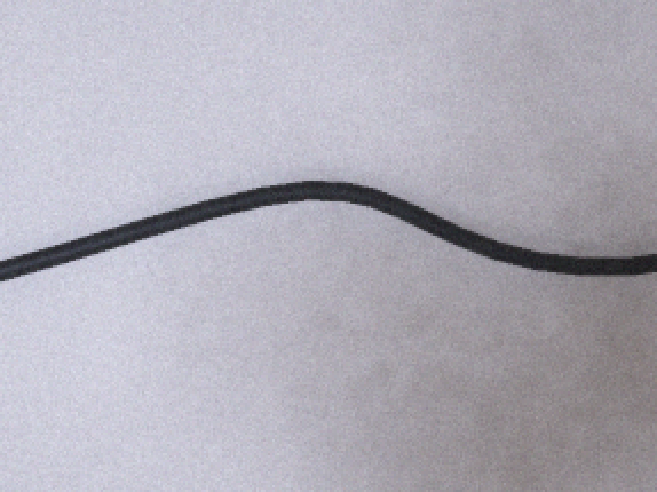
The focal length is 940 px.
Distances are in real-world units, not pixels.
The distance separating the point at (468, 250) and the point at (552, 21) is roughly 85 mm.
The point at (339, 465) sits 333 mm from the camera.
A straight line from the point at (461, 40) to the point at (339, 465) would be 154 mm long.
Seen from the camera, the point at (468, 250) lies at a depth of 333 mm.
